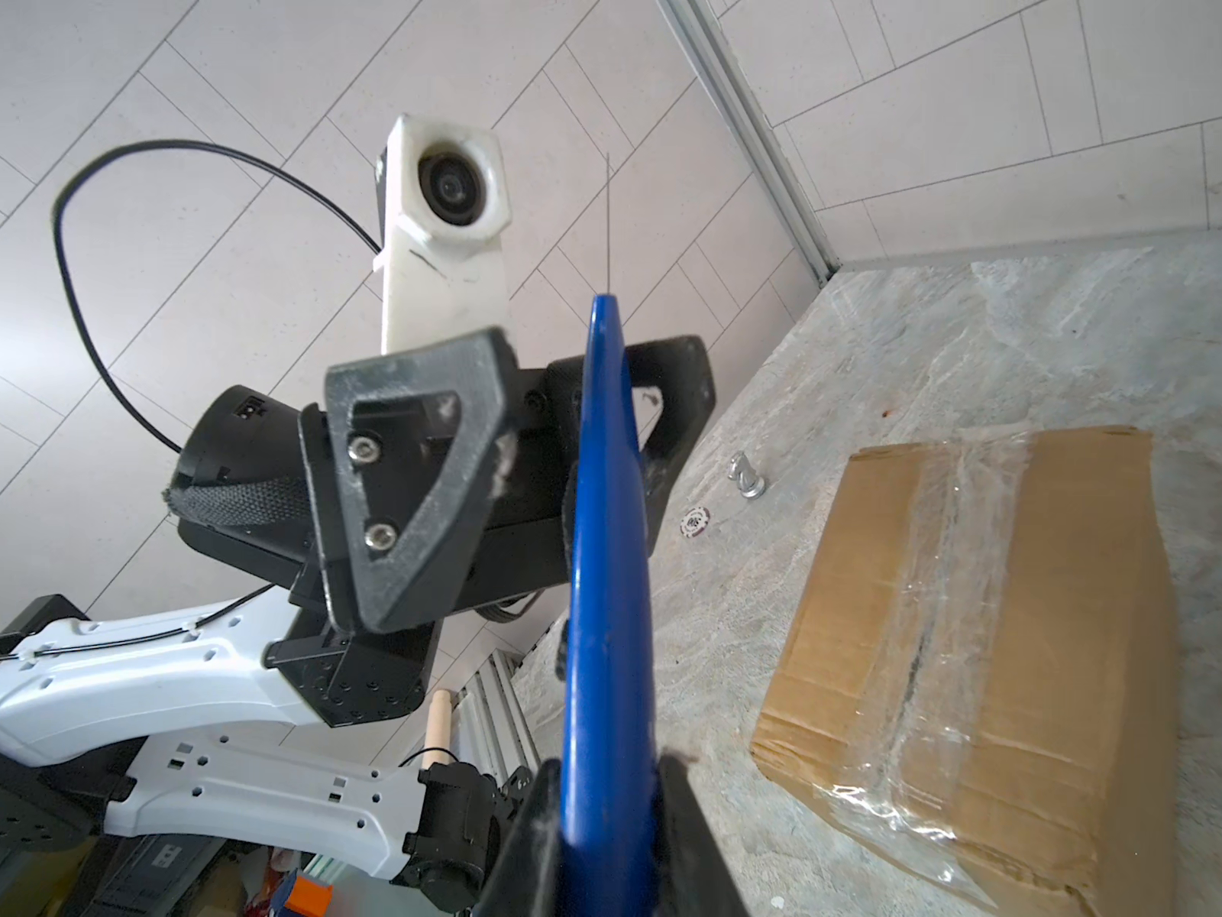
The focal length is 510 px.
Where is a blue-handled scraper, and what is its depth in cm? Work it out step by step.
Position in the image: (609, 517)
Edges: (570, 605), (650, 607)
Span in pixels = √((650 - 570)² + (607 - 605)²) = 80 px
Actual span ≈ 1.3 cm
Distance = focal length × actual span / span in pixels = 510 × 1.3 / 80 = 8.3 cm
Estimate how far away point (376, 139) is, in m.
0.559
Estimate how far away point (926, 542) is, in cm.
25.0
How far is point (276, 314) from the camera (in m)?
0.569
